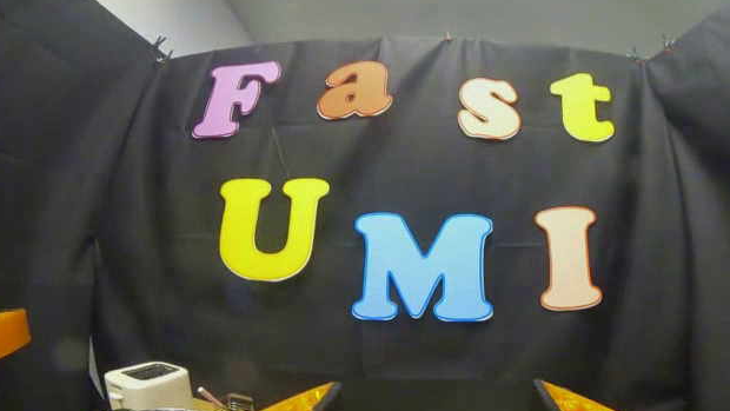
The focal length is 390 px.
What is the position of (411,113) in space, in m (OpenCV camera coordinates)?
(0.135, -0.321, 1.122)

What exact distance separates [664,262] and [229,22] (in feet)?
9.440

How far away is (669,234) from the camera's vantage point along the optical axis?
2.508 feet

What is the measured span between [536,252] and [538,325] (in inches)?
8.68

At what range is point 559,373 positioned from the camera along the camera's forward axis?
0.786m

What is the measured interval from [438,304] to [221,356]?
2.162 feet

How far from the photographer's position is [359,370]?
894 millimetres

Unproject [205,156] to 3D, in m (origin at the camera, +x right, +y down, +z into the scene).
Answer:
(-0.545, -0.192, 1.194)

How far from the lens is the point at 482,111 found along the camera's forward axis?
1.083 metres

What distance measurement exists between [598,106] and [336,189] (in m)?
0.883

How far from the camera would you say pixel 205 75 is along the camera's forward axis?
4.344 ft

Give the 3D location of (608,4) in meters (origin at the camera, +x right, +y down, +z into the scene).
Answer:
(1.374, -1.451, 1.640)

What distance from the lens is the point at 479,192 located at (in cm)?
99.1

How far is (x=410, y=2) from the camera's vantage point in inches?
85.45

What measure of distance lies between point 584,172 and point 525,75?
1.435ft

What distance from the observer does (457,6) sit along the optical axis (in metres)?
2.098

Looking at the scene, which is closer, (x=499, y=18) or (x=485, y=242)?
(x=485, y=242)

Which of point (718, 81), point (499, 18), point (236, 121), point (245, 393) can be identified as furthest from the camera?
point (499, 18)

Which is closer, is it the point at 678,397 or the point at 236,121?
the point at 678,397

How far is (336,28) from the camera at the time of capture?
2425mm

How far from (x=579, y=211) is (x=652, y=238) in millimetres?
230

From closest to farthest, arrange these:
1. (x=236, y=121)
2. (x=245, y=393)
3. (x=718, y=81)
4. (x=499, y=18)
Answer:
(x=718, y=81) → (x=245, y=393) → (x=236, y=121) → (x=499, y=18)

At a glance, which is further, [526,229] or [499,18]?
[499,18]
